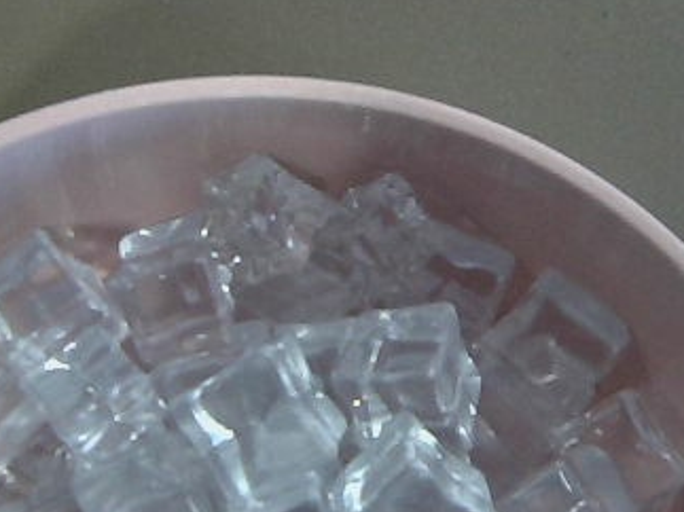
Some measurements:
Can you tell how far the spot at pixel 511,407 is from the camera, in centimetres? Depth: 20.0 centimetres.
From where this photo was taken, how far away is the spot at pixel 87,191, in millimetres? About 191 millimetres from the camera.
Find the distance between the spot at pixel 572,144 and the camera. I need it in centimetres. 25.2 centimetres, roughly.
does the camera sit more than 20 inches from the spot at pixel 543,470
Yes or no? no
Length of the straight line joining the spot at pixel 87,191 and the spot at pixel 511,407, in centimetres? Looks like 9.3 centimetres.
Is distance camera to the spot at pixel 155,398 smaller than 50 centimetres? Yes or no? yes
